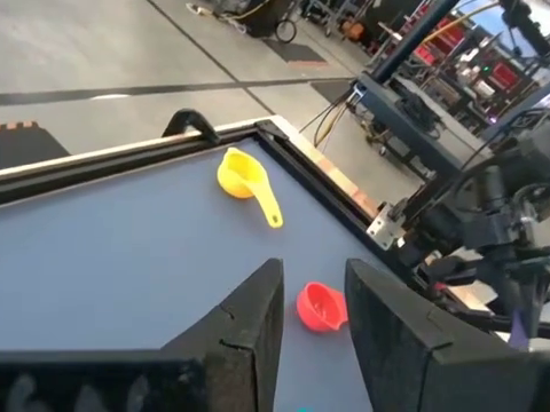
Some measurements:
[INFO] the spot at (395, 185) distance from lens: 3.47 meters
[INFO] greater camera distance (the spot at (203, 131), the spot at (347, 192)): the spot at (347, 192)
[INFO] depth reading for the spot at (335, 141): 3.46 meters
